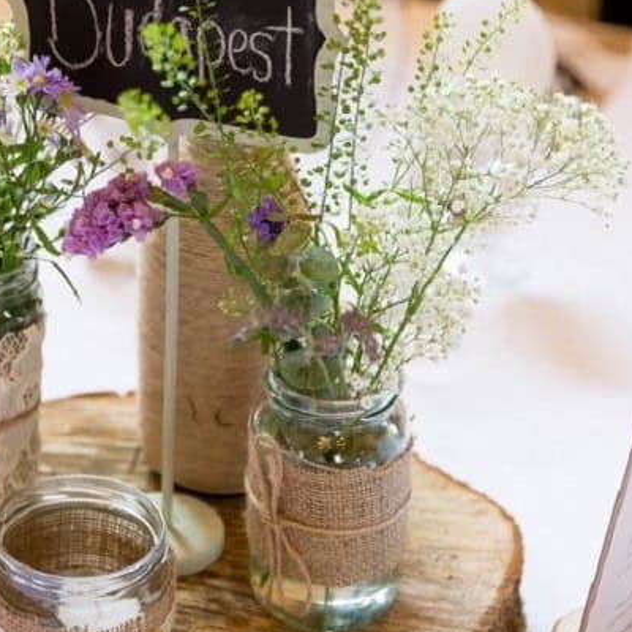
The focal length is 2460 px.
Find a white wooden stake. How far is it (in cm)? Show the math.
Position in the image: (182, 507)
Edges: (173, 122), (188, 574)
Span in the image = √((188 - 173)² + (574 - 122)²) = 452 px
Actual span ≈ 20.8 cm
Distance from the camera = focal length × actual span / span in the image = 2460 × 20.8 / 452 = 113.2 cm
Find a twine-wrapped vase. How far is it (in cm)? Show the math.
Position in the image: (199, 356)
Edges: (187, 141), (206, 492)
Span in the image = √((206 - 187)² + (492 - 141)²) = 352 px
Actual span ≈ 16.5 cm
Distance from the camera = focal length × actual span / span in the image = 2460 × 16.5 / 352 = 115.3 cm
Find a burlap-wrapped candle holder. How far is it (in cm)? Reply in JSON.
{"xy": [78, 588], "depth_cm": 101.1}
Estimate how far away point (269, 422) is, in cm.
105.7
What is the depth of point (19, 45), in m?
1.082
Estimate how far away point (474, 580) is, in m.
1.111
